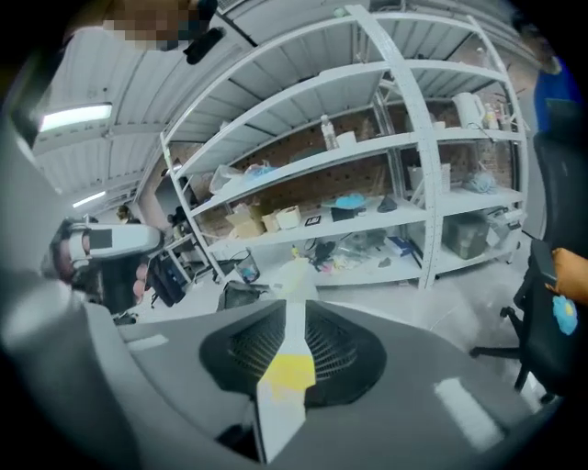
what is distance of pixel (230, 144) to the camera Answer: 0.943m
What's the camera's distance to pixel (243, 240)? Answer: 1.120m
what is distance of pixel (368, 306) to the camera Answer: 0.808m
